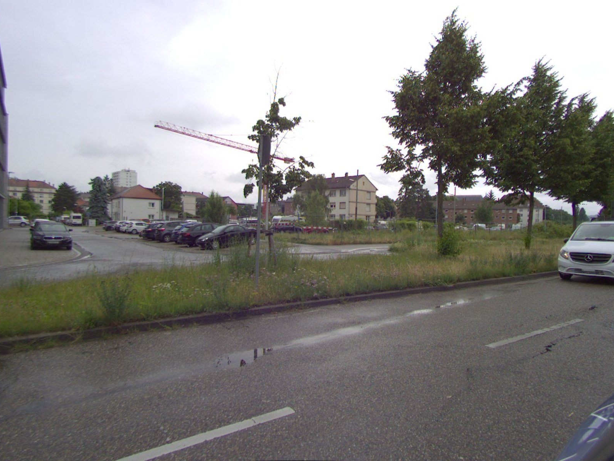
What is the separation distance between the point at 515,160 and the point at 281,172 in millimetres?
17659

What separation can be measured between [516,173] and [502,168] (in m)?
1.31

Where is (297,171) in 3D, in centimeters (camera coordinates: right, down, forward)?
(-27, -162, 1080)

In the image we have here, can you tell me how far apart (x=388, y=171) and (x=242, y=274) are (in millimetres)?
10479

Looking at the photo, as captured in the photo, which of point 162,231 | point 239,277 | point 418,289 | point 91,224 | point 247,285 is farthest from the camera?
point 91,224

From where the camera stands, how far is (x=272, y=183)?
1023 centimetres

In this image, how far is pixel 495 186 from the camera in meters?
25.2

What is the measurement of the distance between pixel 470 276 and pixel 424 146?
817cm

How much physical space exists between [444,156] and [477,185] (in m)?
2.82

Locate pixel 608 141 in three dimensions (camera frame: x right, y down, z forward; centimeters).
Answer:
(2132, -605, 2750)

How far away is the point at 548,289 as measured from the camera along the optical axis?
980 cm

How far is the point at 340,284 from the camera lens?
26.2 ft

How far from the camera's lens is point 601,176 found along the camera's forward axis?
29363mm

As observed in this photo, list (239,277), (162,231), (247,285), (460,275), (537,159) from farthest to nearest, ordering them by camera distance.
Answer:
(162,231) → (537,159) → (460,275) → (239,277) → (247,285)

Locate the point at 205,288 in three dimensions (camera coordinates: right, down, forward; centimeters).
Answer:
(-197, 108, 732)

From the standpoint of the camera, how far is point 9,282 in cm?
673

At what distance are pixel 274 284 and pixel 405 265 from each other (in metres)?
4.86

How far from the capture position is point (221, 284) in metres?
7.38

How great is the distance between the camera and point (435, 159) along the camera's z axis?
61.7ft

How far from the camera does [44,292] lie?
6687 millimetres

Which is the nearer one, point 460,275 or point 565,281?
point 460,275

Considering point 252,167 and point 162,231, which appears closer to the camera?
point 252,167

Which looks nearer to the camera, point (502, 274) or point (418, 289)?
point (418, 289)
